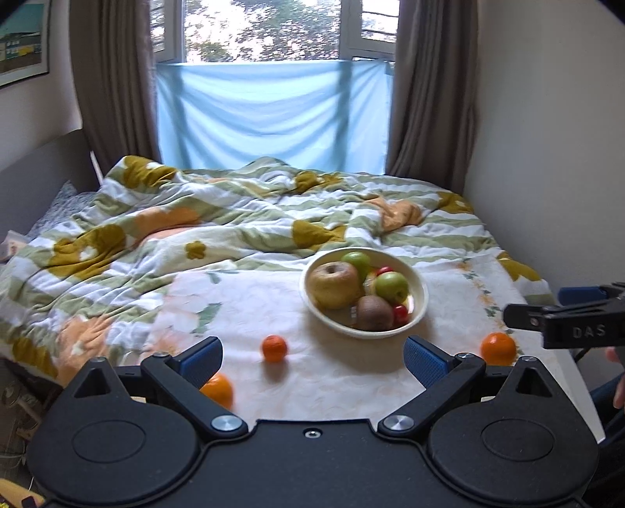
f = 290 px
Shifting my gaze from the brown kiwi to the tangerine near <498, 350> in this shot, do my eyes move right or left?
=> right
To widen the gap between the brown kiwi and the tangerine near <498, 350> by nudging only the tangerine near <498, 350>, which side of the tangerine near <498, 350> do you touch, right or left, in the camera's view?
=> left
